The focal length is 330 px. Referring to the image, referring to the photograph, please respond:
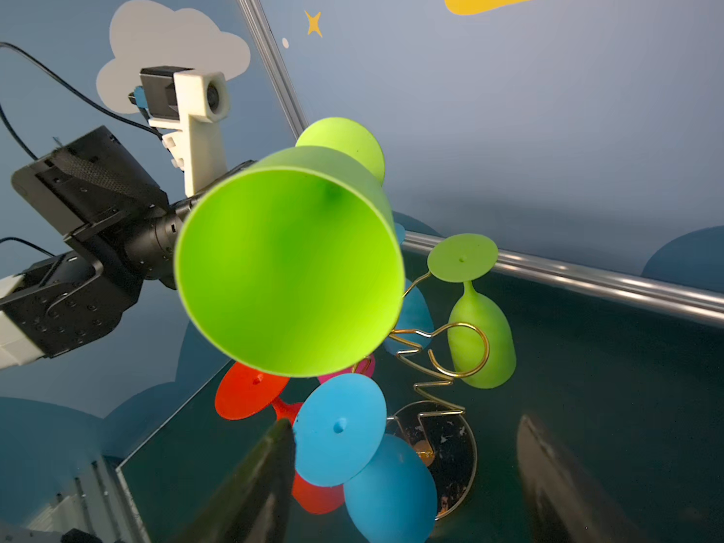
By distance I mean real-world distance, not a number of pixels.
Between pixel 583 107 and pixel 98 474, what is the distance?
106.8 cm

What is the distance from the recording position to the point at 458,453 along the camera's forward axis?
484 mm

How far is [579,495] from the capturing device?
0.220 feet

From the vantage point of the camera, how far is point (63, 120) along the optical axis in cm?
60.9

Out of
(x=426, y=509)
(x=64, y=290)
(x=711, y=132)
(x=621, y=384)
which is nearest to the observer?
(x=64, y=290)

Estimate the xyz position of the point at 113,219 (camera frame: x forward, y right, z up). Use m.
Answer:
(0.286, -0.196, 0.040)

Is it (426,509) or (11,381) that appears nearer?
(426,509)

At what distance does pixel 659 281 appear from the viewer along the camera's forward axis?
0.475 meters

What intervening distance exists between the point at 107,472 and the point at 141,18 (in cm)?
81.9

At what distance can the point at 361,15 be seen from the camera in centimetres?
57.4

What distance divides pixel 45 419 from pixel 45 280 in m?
0.560

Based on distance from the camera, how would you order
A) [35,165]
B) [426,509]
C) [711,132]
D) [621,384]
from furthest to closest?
[621,384], [711,132], [426,509], [35,165]

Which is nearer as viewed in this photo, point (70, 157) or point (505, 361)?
point (70, 157)

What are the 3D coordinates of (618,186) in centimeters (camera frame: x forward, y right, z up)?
(46.4, 40.3, 12.5)

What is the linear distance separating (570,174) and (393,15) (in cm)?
39.5

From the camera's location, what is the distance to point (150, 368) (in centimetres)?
80.2

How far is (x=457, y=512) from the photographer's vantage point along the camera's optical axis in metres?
0.451

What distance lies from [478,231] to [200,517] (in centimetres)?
71.3

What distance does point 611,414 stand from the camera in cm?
45.3

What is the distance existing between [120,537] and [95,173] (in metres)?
0.620

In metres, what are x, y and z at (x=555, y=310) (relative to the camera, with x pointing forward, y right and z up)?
(0.600, 0.375, -0.069)

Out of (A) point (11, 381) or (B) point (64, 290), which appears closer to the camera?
(B) point (64, 290)

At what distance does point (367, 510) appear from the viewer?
306 mm
